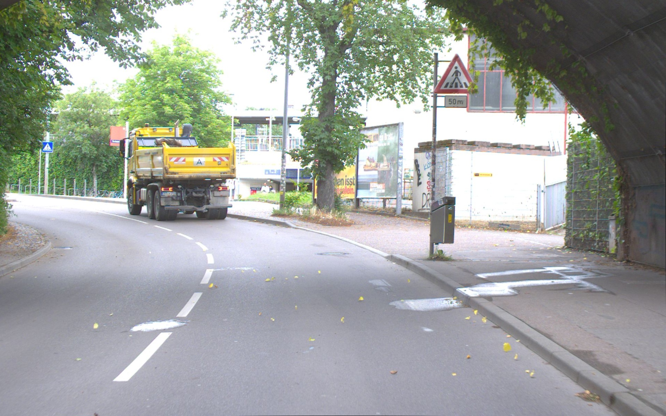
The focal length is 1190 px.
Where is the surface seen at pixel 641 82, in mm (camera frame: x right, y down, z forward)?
(4459, -1726, 17064)

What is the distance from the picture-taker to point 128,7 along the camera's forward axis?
30088 millimetres

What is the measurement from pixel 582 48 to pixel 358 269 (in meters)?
5.84

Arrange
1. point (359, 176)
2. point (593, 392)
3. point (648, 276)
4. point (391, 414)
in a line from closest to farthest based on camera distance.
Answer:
1. point (391, 414)
2. point (593, 392)
3. point (648, 276)
4. point (359, 176)

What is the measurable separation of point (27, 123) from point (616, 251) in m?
16.5

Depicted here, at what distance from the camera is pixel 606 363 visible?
9.51 m

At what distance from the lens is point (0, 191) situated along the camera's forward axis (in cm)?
2966

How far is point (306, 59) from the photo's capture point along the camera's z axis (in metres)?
40.2

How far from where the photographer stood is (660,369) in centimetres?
930

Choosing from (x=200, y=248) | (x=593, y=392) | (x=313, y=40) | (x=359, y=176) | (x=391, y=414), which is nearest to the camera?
(x=391, y=414)

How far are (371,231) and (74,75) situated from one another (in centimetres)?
1040

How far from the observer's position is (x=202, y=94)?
74922mm

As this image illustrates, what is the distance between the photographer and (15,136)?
30266 mm

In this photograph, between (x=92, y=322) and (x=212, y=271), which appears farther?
(x=212, y=271)

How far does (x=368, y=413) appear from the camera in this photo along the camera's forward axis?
817 centimetres

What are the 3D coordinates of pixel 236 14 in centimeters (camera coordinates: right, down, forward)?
(-288, -574, 3623)

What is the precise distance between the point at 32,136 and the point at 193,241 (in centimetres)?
534

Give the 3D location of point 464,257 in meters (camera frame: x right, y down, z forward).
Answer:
(2.52, 1.01, 22.43)

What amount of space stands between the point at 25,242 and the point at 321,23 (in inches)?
483

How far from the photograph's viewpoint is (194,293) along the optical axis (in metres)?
16.8

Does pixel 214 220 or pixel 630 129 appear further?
pixel 214 220

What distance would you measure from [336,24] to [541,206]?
31.8 ft

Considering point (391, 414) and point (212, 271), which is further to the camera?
point (212, 271)
